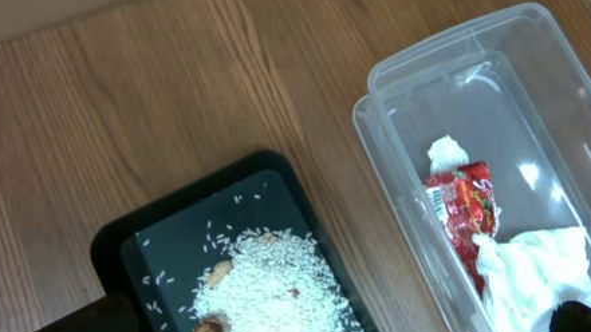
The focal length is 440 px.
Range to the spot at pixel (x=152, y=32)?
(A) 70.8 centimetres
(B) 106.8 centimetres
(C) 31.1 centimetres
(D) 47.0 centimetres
(D)

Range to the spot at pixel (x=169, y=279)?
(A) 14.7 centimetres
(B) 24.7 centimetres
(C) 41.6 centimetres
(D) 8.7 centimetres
(C)

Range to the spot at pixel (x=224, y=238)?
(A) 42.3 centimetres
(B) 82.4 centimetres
(A)

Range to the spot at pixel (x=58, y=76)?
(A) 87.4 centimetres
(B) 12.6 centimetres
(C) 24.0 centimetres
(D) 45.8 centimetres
(D)

